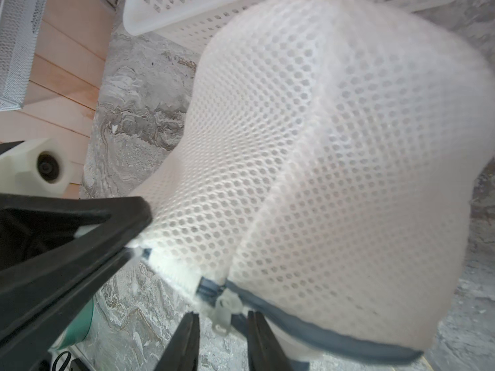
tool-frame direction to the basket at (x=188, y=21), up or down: up
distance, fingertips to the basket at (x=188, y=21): 243 millimeters
